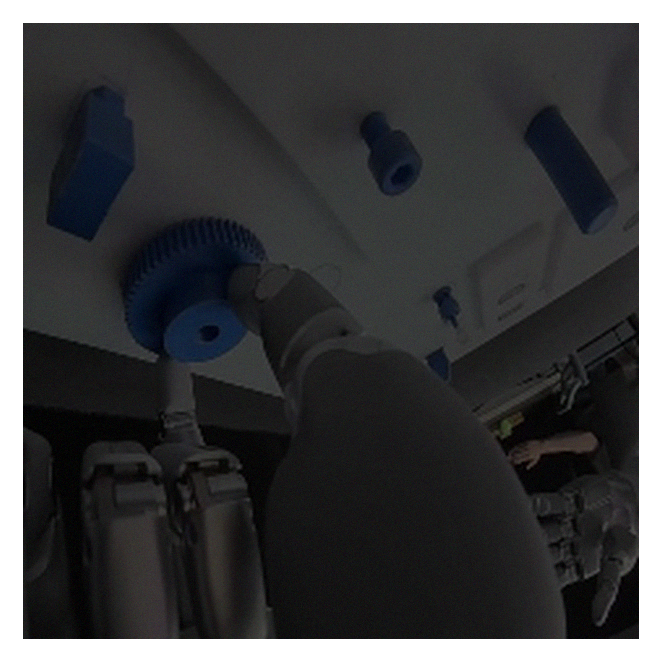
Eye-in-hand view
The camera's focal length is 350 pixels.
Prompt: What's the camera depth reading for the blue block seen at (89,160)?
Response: 5.8 cm.

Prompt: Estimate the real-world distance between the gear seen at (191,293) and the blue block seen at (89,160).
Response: 6.3 cm.

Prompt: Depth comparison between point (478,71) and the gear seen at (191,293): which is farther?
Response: The gear seen at (191,293).

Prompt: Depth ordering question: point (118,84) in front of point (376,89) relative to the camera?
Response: Yes.

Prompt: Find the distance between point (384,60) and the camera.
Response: 8.5 cm.

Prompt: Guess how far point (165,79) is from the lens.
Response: 7.6 cm.

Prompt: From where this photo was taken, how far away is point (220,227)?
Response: 11.7 cm.

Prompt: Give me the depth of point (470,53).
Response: 9.0 cm.

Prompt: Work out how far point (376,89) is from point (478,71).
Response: 3.4 cm.

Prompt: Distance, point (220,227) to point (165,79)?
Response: 4.8 cm.

